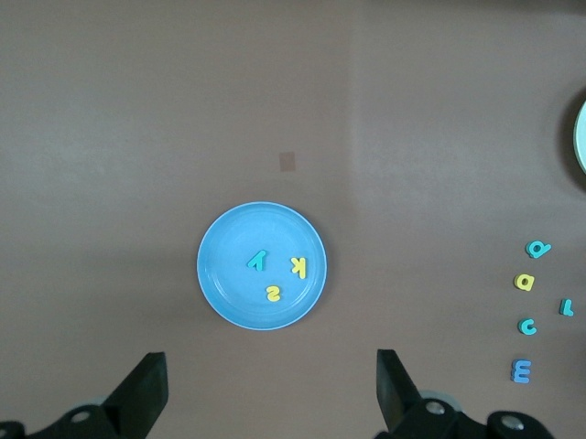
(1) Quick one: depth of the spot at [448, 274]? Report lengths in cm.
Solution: Its depth is about 56.1 centimeters.
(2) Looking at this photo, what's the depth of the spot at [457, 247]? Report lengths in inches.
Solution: About 22.0 inches.
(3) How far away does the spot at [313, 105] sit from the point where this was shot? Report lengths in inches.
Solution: 21.7 inches.
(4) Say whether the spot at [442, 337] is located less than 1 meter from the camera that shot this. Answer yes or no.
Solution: Yes.
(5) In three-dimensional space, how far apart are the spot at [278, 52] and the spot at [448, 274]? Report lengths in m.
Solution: Close to 0.439 meters.
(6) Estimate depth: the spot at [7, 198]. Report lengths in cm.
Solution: I'd say 56.8 centimeters.
